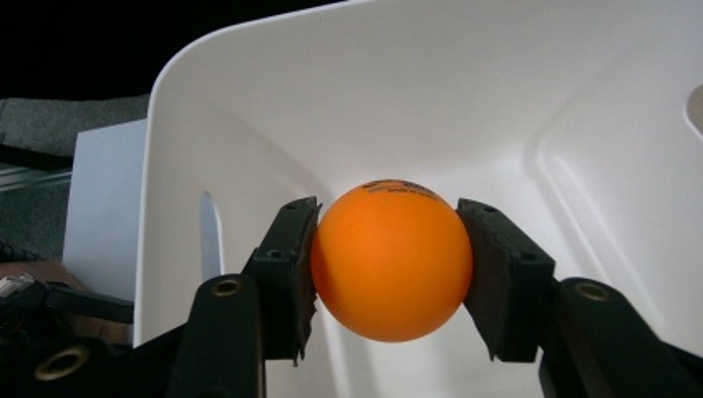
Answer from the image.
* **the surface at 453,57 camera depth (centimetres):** 19.4
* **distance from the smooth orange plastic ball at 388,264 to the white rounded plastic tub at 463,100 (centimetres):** 18.5
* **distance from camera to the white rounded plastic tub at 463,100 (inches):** 8.8
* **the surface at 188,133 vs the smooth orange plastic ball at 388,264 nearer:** smooth orange plastic ball at 388,264
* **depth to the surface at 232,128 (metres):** 0.185
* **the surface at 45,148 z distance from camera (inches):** 44.6
